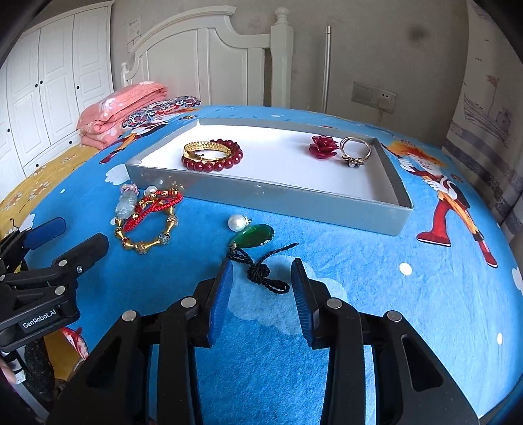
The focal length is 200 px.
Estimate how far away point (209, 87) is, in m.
0.892
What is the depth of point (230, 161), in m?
0.226
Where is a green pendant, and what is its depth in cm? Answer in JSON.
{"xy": [257, 235], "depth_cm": 15.2}
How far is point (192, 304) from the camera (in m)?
0.073
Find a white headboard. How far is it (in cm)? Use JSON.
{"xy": [195, 52], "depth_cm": 78.3}
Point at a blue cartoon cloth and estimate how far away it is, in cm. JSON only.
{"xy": [378, 270], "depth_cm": 13.0}
